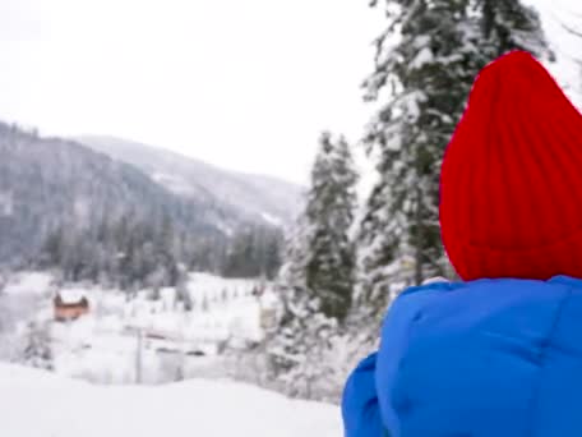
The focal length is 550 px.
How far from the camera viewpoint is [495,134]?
1205 mm

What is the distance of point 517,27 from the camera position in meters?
12.4

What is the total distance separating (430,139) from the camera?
455 inches

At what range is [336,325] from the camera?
2456 centimetres

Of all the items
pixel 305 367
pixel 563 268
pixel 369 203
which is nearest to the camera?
pixel 563 268

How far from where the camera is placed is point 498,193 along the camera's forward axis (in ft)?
3.85

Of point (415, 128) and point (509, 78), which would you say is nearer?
point (509, 78)

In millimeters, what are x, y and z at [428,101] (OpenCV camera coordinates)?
(3016, -2561, 11974)

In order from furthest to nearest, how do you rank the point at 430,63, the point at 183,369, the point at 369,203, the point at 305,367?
the point at 183,369 > the point at 305,367 > the point at 369,203 > the point at 430,63

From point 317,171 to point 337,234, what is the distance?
312 centimetres

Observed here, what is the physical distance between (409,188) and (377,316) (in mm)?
4330

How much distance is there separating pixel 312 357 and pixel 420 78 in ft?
49.1

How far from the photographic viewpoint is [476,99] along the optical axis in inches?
49.9

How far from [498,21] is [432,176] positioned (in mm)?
3834

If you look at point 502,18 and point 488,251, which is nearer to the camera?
point 488,251

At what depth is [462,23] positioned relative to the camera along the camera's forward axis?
12.0 meters

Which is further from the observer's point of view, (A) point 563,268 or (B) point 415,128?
(B) point 415,128

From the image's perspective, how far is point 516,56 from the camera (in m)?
1.29

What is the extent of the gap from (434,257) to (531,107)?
38.6ft

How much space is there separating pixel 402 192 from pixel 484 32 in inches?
161

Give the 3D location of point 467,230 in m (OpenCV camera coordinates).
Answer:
(0.40, 0.03, 1.23)

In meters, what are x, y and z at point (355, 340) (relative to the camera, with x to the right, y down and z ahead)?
(2.58, 4.86, 21.84)

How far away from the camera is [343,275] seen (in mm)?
25783
